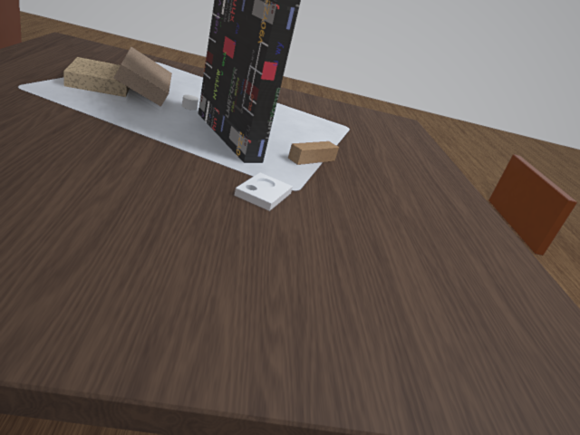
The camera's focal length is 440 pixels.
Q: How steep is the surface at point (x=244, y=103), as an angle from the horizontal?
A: 90°.
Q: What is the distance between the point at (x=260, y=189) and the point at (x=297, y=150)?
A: 0.135 meters.
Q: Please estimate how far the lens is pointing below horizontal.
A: 29°.
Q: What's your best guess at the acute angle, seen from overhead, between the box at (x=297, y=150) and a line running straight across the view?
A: 40°.
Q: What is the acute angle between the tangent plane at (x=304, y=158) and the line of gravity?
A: 0°.
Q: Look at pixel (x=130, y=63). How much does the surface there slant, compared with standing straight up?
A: 67°.
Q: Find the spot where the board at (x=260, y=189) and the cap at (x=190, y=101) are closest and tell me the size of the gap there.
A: 0.239 meters.
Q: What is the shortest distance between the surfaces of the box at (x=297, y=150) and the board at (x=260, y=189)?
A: 0.089 meters.
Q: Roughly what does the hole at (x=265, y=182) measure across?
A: 0.023 meters.
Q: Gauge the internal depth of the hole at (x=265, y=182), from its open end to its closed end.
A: 0.004 meters.
